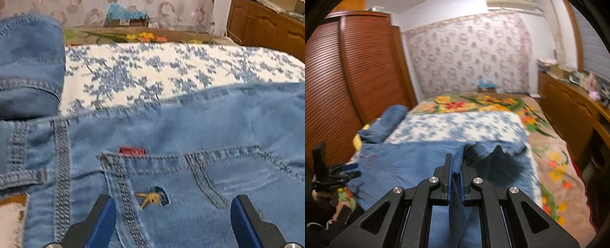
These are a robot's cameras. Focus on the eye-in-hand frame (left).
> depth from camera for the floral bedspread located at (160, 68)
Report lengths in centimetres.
39.0 centimetres
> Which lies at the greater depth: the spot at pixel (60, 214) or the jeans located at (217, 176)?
the jeans located at (217, 176)
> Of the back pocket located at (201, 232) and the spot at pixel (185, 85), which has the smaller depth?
the back pocket located at (201, 232)
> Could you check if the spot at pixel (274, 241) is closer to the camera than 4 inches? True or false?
true
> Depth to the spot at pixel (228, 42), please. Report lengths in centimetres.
149.5 centimetres
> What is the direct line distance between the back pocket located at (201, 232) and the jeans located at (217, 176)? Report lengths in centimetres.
5.4 centimetres
